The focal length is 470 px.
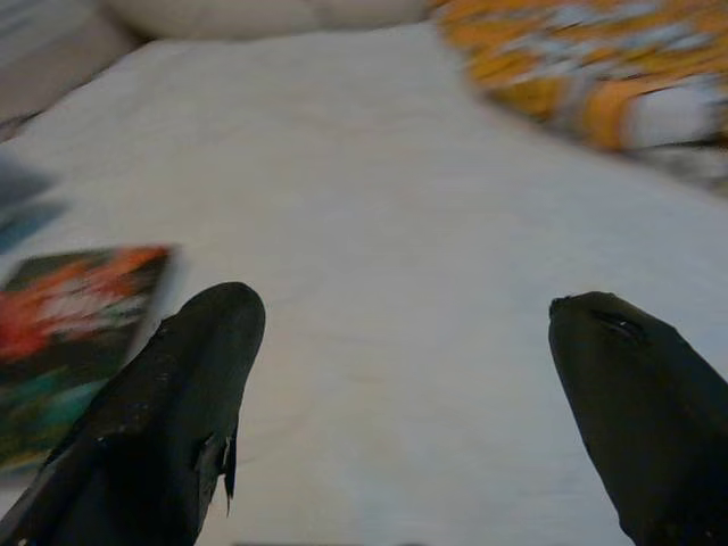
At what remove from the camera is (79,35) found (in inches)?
35.05

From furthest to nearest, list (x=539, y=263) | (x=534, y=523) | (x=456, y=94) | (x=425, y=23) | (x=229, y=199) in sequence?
(x=425, y=23)
(x=456, y=94)
(x=229, y=199)
(x=539, y=263)
(x=534, y=523)

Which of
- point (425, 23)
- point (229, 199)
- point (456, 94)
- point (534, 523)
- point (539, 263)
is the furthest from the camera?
point (425, 23)

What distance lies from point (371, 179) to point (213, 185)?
18.4 centimetres

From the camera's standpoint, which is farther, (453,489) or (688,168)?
(688,168)

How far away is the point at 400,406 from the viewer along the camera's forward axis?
0.311 metres

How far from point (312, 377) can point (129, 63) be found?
35.70 inches

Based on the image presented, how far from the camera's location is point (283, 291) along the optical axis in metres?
0.396

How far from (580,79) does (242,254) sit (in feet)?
1.494

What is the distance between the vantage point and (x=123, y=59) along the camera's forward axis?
3.138ft

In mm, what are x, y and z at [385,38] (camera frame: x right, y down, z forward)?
(33, -505, 971)

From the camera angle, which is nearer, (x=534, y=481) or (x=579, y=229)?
(x=534, y=481)

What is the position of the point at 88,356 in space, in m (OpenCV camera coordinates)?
(-0.203, 0.057, 0.332)

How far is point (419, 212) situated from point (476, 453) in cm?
26.0

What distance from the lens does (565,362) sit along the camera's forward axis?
9.4cm

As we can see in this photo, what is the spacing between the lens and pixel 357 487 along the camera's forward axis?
277 millimetres

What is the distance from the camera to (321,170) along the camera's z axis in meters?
0.557

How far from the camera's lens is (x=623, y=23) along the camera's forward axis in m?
0.958

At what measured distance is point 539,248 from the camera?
426mm

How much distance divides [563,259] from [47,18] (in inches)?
39.03

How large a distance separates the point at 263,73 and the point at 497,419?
0.775 m

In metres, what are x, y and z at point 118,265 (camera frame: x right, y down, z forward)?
(-0.219, -0.010, 0.402)
